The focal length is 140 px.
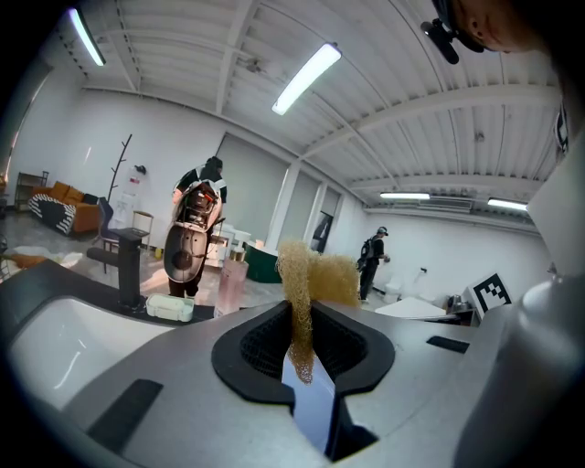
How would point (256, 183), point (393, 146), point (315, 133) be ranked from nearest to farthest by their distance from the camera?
point (393, 146) < point (315, 133) < point (256, 183)

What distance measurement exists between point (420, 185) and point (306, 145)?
2587 millimetres

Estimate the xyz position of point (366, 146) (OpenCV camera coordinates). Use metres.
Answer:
(1.141, -1.419, 1.915)

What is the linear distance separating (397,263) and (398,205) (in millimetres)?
1790

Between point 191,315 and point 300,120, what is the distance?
2.829 metres

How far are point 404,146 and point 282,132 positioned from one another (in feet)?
7.562

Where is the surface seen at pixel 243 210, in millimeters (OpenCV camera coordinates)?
(-1108, -463, 2729)

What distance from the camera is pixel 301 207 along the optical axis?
11.361ft

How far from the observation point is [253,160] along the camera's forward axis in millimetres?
2689

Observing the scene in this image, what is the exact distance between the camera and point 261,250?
222.6 centimetres

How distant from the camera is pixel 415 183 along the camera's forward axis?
2311 millimetres

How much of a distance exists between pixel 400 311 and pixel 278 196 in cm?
301.1

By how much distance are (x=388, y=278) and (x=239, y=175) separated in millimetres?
4798

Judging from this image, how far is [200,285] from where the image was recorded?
1.567 meters

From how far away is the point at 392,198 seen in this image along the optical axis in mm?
3706

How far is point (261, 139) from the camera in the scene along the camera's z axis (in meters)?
2.611

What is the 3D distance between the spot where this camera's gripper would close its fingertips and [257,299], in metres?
1.970

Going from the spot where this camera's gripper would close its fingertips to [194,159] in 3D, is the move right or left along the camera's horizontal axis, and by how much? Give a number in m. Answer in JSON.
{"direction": "left", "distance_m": 1.895}

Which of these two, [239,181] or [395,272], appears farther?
[395,272]

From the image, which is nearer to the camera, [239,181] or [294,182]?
[239,181]

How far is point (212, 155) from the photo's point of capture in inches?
86.45

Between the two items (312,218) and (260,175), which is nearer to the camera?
(260,175)

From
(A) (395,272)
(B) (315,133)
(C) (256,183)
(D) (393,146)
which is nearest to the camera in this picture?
(D) (393,146)

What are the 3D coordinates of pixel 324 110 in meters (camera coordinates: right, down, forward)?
(0.407, -1.882, 1.684)

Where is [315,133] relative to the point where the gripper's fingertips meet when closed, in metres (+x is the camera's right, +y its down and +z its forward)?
(0.345, -1.956, 2.199)

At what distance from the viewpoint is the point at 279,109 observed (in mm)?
1502

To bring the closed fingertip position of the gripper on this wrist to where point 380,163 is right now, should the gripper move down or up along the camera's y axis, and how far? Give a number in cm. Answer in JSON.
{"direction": "up", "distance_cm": 136.5}
